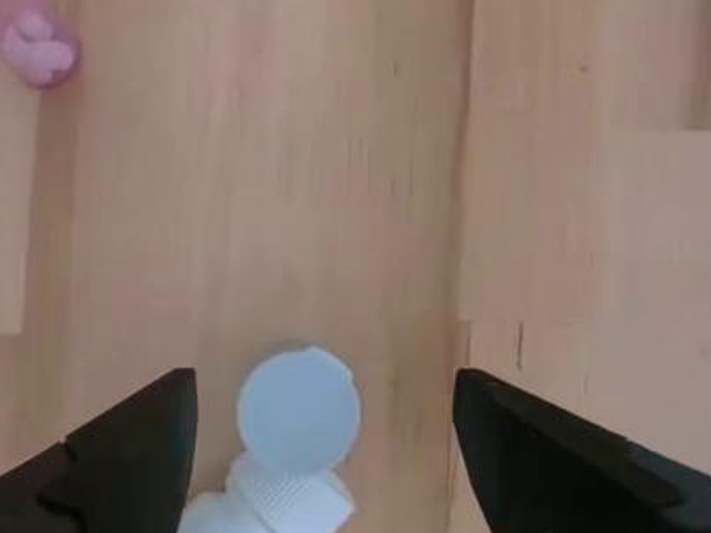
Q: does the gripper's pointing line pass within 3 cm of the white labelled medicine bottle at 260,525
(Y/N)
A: N
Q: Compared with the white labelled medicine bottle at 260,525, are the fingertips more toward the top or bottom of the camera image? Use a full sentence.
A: The fingertips are nearer the top of the camera image than the white labelled medicine bottle at 260,525.
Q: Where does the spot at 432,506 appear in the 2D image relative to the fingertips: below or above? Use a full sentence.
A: In the 2D image, the spot at 432,506 is below the fingertips.
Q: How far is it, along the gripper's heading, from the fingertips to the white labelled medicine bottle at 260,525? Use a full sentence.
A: Looking down the gripper's axis, the fingertips are behind the white labelled medicine bottle at 260,525 by 2.4 cm.
